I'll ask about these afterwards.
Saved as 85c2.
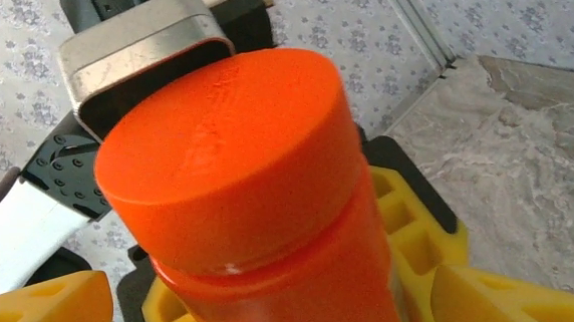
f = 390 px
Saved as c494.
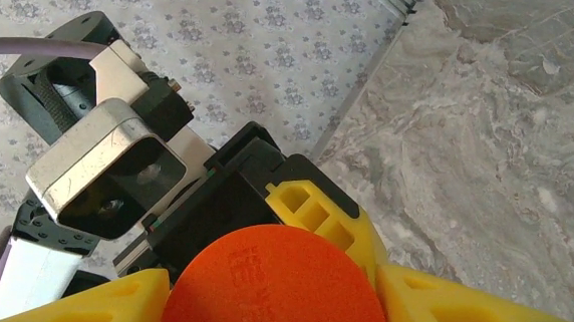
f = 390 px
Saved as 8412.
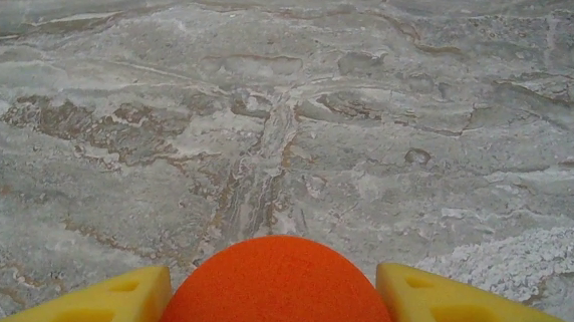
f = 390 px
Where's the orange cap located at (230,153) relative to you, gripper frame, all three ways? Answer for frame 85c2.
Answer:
Left 7 millimeters, up 45 millimeters, back 17 millimeters
